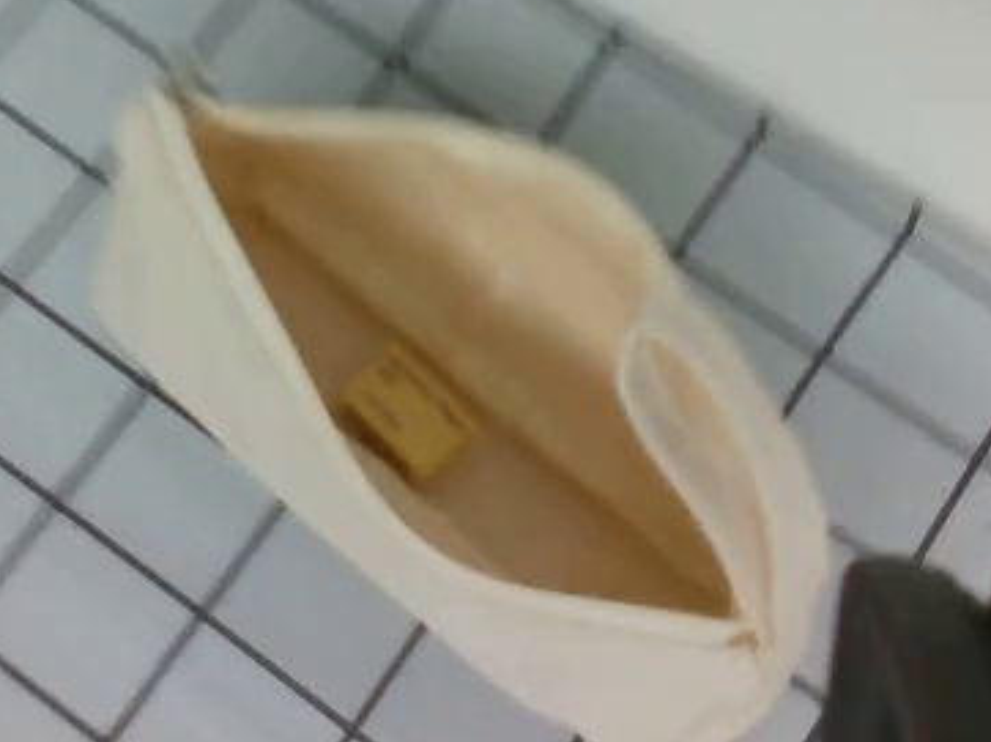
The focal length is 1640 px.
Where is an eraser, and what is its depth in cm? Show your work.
Location: (406, 417)
Edges: (360, 373), (452, 459)
Span in pixels = sqrt((452 - 360)^2 + (459 - 373)^2) = 126 px
True span: about 3.5 cm
Distance from the camera = focal length * true span / span in pixels = 1640 * 3.5 / 126 = 45.6 cm
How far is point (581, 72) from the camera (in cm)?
52.8
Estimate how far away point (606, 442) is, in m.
0.450
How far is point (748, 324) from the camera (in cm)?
51.0
